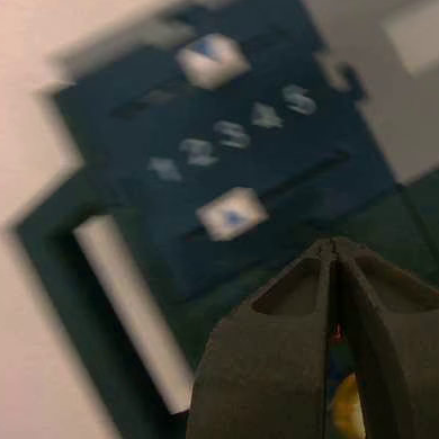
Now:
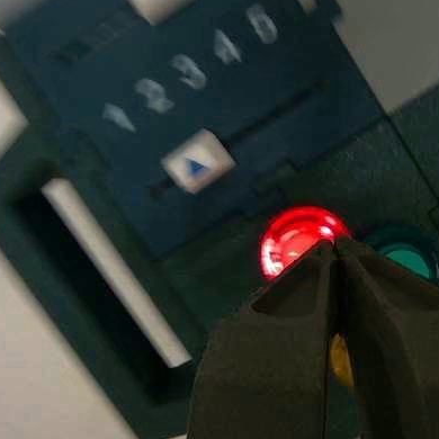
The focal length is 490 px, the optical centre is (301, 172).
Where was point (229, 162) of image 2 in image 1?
[262, 216]
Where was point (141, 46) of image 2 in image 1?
[192, 109]
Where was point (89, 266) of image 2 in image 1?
[116, 302]
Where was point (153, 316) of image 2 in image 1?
[170, 356]
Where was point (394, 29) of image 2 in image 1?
[410, 114]
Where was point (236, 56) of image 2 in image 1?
[275, 125]
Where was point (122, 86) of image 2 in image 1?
[171, 141]
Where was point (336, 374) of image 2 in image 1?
[338, 425]
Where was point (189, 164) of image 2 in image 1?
[224, 215]
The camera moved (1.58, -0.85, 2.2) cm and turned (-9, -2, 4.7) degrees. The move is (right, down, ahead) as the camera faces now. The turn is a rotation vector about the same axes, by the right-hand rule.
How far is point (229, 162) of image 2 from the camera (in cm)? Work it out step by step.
In image 1: (262, 216)
Lens distortion: small
With the camera's turn undone = (262, 216) rotated by (9, 2, -4.7) degrees = (280, 141)
Shift in x = 280 - 229 = 51 px
Pixels from centre = 280 - 301 = -21 px
Depth = (focal length * move right - pixels from centre * move ahead) / shift = (490 * 1.58 - (-21) * 2.2) / 51 = (774.2 - (-46.2)) / 51 = 820.4 / 51 = 16.1 cm
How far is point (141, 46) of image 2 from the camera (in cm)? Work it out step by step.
In image 1: (192, 109)
Lens distortion: small
With the camera's turn undone = (192, 109) rotated by (9, 2, -4.7) degrees = (199, 38)
Shift in x = 199 - 141 = 58 px
Pixels from centre = 199 - 301 = -102 px
Depth = (focal length * move right - pixels from centre * move ahead) / shift = (490 * 1.58 - (-102) * 2.2) / 58 = (774.2 - (-224.4)) / 58 = 998.6 / 58 = 17.2 cm
